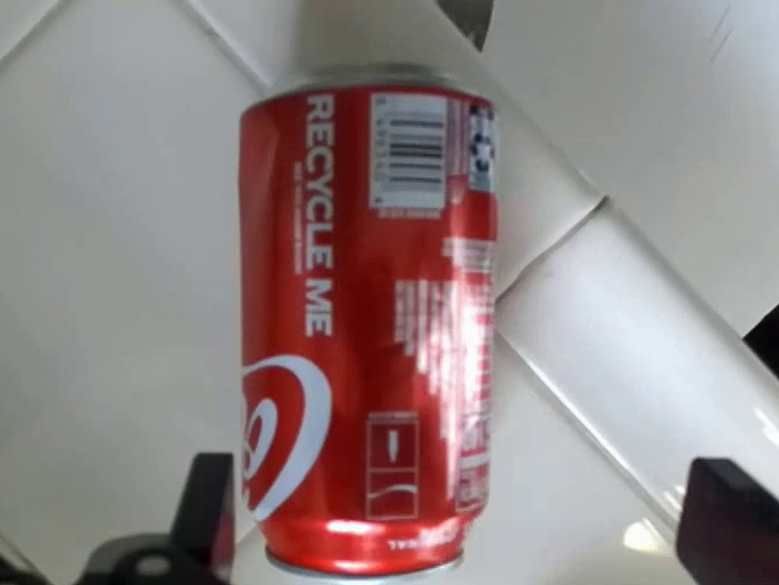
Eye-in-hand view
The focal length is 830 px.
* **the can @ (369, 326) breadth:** 6.2 centimetres
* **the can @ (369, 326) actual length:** 11.4 centimetres
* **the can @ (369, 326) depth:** 19.2 centimetres
